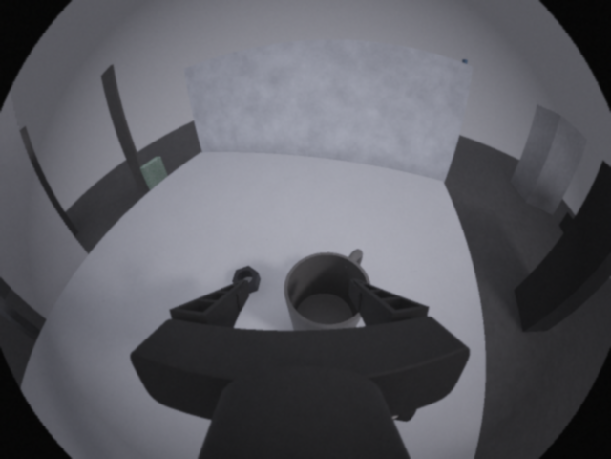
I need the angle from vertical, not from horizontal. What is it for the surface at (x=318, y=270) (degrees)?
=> 0
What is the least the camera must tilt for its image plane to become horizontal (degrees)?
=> 46
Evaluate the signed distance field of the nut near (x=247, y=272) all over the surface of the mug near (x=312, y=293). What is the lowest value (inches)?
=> 2.2
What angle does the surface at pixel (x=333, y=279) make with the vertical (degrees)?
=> 0
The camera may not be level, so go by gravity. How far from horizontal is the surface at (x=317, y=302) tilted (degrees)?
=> 0
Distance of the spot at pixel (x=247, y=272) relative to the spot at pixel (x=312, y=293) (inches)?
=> 3.5
